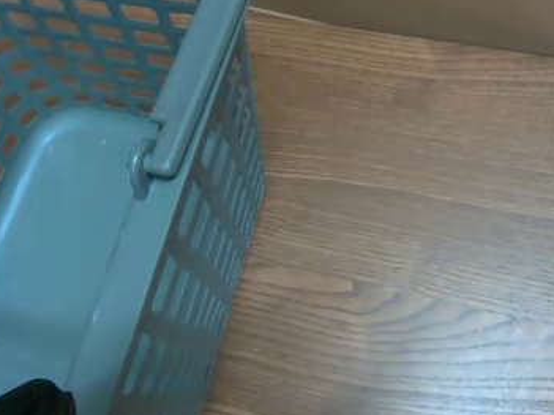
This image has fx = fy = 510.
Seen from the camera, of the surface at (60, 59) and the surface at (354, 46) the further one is the surface at (354, 46).
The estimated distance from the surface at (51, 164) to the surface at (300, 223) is 9.3 in.
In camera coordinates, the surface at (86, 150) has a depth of 19.2 in.
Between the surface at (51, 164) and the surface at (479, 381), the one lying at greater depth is the surface at (51, 164).
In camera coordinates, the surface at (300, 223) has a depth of 18.0 in.
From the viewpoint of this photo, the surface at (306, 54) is 20.5 in away.
